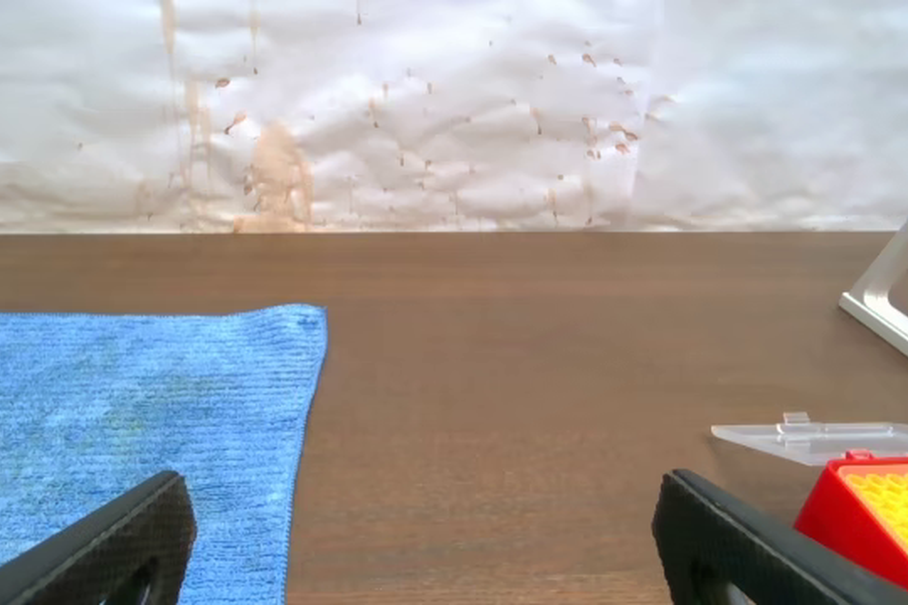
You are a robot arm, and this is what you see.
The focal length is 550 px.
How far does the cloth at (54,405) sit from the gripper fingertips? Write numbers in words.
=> Thirty-five centimetres
